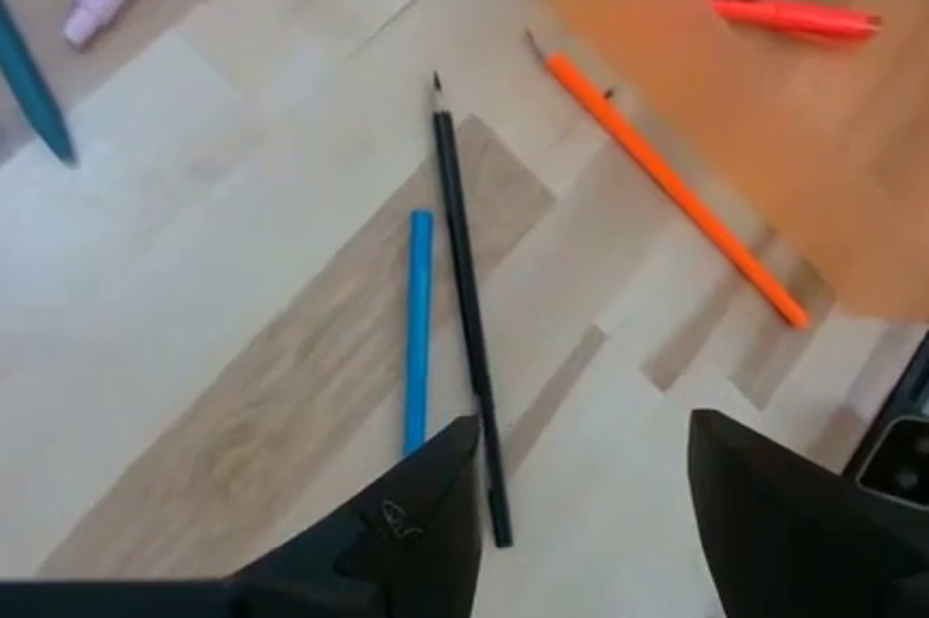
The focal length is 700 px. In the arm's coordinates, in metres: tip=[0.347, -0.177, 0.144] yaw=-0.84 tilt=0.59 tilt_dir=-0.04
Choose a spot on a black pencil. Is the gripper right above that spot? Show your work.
Black pencil: at (473, 335)
Where the gripper would land: (372, 401)
Error right in the picture ~ 0.034 m
Error up in the picture ~ 0.023 m
Picture right, in the arm's axes = (cos(yaw), sin(yaw)) = (cos(-0.84), sin(-0.84)) = (0.667, -0.745)
Picture up, in the arm's axes = (-sin(yaw), cos(yaw)) = (0.745, 0.667)
Move = error right * picture right + error up * picture up = 0.034 * (0.667, -0.745) + 0.023 * (0.745, 0.667) = (0.040, -0.010) m
New position = tip + move = (0.347, -0.177) + (0.040, -0.010) = (0.387, -0.187) m
Length of the move = sqrt(0.040**2 + (-0.010)**2) = 0.041 m
Lined up (within 0.02 m)? 0.041 >= 0.02, so no
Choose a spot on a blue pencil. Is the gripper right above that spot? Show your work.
Blue pencil: at (417, 331)
Where the gripper would land: (372, 401)
Error right in the picture ~ 0.014 m
Error up in the picture ~ 0.024 m
Picture right, in the arm's axes = (cos(yaw), sin(yaw)) = (cos(-0.84), sin(-0.84)) = (0.667, -0.745)
Picture up, in the arm's axes = (-sin(yaw), cos(yaw)) = (0.745, 0.667)
Move = error right * picture right + error up * picture up = 0.014 * (0.667, -0.745) + 0.024 * (0.745, 0.667) = (0.027, 0.006) m
New position = tip + move = (0.347, -0.177) + (0.027, 0.006) = (0.374, -0.171) m
Length of the move = sqrt(0.027**2 + 0.006**2) = 0.028 m
Lined up (within 0.02 m)? 0.028 >= 0.02, so no
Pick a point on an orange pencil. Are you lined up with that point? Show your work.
Orange pencil: at (672, 185)
Where the gripper would land: (372, 401)
Error right in the picture ~ 0.120 m
Error up in the picture ~ 0.086 m
Picture right, in the arm's axes = (cos(yaw), sin(yaw)) = (cos(-0.84), sin(-0.84)) = (0.667, -0.745)
Picture up, in the arm's axes = (-sin(yaw), cos(yaw)) = (0.745, 0.667)
Move = error right * picture right + error up * picture up = 0.120 * (0.667, -0.745) + 0.086 * (0.745, 0.667) = (0.144, -0.032) m
New position = tip + move = (0.347, -0.177) + (0.144, -0.032) = (0.491, -0.209) m
Length of the move = sqrt(0.144**2 + (-0.032)**2) = 0.148 m
Lined up (within 0.02 m)? 0.148 >= 0.02, so no
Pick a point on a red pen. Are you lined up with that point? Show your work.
Red pen: at (794, 16)
Where the gripper would land: (372, 401)
Error right in the picture ~ 0.179 m
Error up in the picture ~ 0.167 m
Picture right, in the arm's axes = (cos(yaw), sin(yaw)) = (cos(-0.84), sin(-0.84)) = (0.667, -0.745)
Picture up, in the arm's axes = (-sin(yaw), cos(yaw)) = (0.745, 0.667)
Move = error right * picture right + error up * picture up = 0.179 * (0.667, -0.745) + 0.167 * (0.745, 0.667) = (0.244, -0.022) m
New position = tip + move = (0.347, -0.177) + (0.244, -0.022) = (0.591, -0.199) m
Length of the move = sqrt(0.244**2 + (-0.022)**2) = 0.245 m
Lined up (within 0.02 m)? 0.245 >= 0.02, so no
